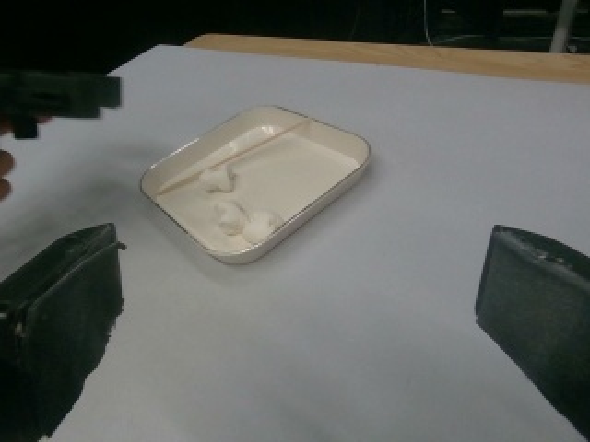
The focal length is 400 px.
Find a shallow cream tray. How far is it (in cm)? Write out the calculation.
Pixel: (329, 139)
Endpoints: (184, 229), (318, 123)
Size in the image = √((318 − 184)² + (229 − 123)²) = 171 px
True size ≈ 14.6 cm
Depth = focal length × true size / size in the image = 400 × 14.6 / 171 = 34.2 cm
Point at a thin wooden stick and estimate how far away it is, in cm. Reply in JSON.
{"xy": [240, 153], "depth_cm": 36.5}
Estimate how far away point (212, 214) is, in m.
0.311
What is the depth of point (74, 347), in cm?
7.1
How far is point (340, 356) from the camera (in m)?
0.206
